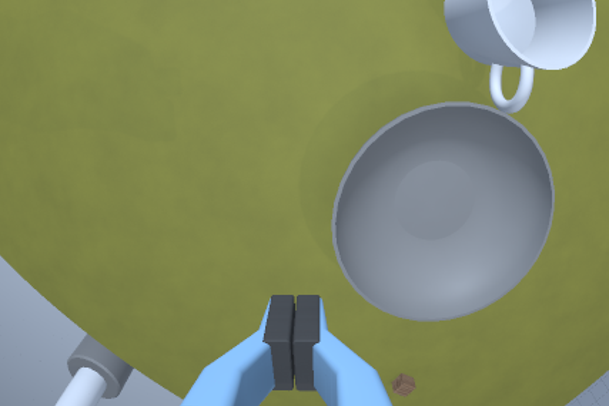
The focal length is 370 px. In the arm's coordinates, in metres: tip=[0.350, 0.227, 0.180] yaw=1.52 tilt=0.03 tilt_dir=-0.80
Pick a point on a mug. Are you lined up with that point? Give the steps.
Mug: pixel (526, 13)
Where the gripper would land: (312, 179)
Gap right in the image: about 0.193 m
Gap up in the image: about 0.155 m
Image right, in the arm's axes = (cos(yaw), sin(yaw)) = (cos(1.52), sin(1.52)) = (0.051, 0.999)
Image up, in the arm's axes = (-sin(yaw), cos(yaw)) = (-0.999, 0.051)
Move = gap right * image right + gap up * image up = 0.193 * (0.051, 0.999) + 0.155 * (-0.999, 0.051) = (-0.145, 0.201) m
New position = tip + move = (0.350, 0.227) + (-0.145, 0.201) = (0.205, 0.428) m
Length of the move = sqrt((-0.145)^2 + 0.201^2) = 0.248 m
Lined up (within 0.02 m)? 0.248 >= 0.02, so no
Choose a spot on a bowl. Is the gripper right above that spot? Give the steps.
Bowl: pixel (442, 211)
Where the gripper would land: (312, 179)
Gap right in the image: about 0.120 m
Gap up in the image: about -0.031 m
Image right, in the arm's axes = (cos(yaw), sin(yaw)) = (cos(1.52), sin(1.52)) = (0.051, 0.999)
Image up, in the arm's axes = (-sin(yaw), cos(yaw)) = (-0.999, 0.051)
Move = gap right * image right + gap up * image up = 0.120 * (0.051, 0.999) + (-0.031) * (-0.999, 0.051) = (0.037, 0.118) m
New position = tip + move = (0.350, 0.227) + (0.037, 0.118) = (0.387, 0.345) m
Length of the move = sqrt(0.037^2 + 0.118^2) = 0.124 m
Lined up (within 0.02 m)? 0.124 >= 0.02, so no
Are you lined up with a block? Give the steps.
Block: pixel (404, 385)
Where the gripper would land: (312, 179)
Gap right in the image: about 0.103 m
Gap up in the image: about -0.246 m
Image right, in the arm's axes = (cos(yaw), sin(yaw)) = (cos(1.52), sin(1.52)) = (0.051, 0.999)
Image up, in the arm's axes = (-sin(yaw), cos(yaw)) = (-0.999, 0.051)
Move = gap right * image right + gap up * image up = 0.103 * (0.051, 0.999) + (-0.246) * (-0.999, 0.051) = (0.251, 0.090) m
New position = tip + move = (0.350, 0.227) + (0.251, 0.090) = (0.601, 0.317) m
Length of the move = sqrt(0.251^2 + 0.090^2) = 0.267 m
Lined up (within 0.02 m)? 0.267 >= 0.02, so no
